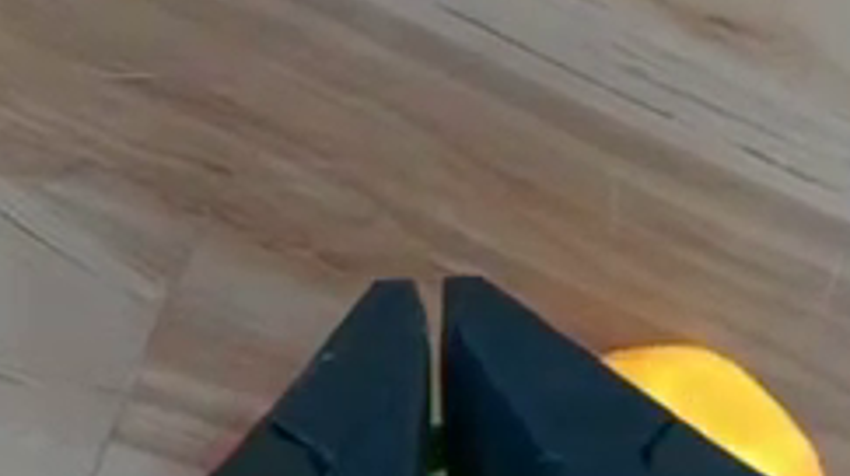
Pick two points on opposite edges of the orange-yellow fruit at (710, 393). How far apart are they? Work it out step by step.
Real size ≈ 2.7 cm
Endpoints: (641, 347), (821, 467)
Apparent size = √((821 − 641)² + (467 − 347)²) = 216 px
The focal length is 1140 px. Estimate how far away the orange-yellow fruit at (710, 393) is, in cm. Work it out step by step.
Depth = focal length × real size ÷ apparent size = 1140 × 2.7 ÷ 216 = 14.2 cm
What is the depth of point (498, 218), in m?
0.13
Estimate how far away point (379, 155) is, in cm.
12.9
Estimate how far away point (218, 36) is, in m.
0.12
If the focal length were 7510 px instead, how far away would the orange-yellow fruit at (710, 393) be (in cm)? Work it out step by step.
Depth = focal length × real size ÷ apparent size = 7510 × 2.7 ÷ 216 = 93.9 cm
